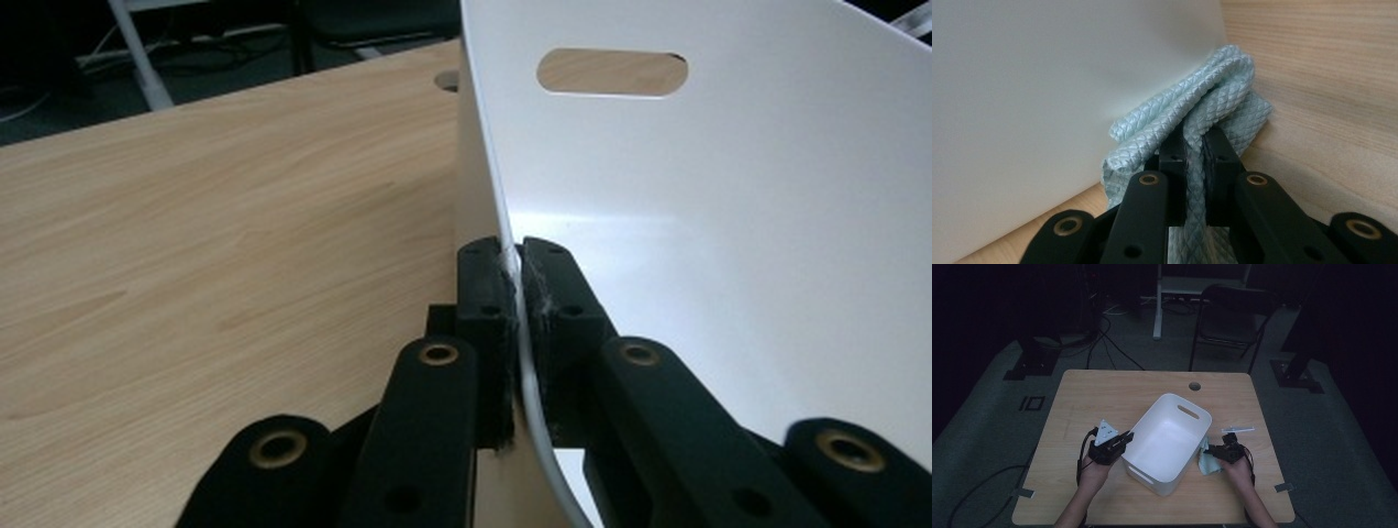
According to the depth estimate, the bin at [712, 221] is 28.7 cm from the camera.
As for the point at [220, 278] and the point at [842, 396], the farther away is the point at [220, 278].
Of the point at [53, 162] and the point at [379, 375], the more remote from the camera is the point at [53, 162].
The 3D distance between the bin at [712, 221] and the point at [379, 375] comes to 21.4 cm.
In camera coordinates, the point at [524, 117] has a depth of 27.2 cm.
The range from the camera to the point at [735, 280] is 27.1 cm.
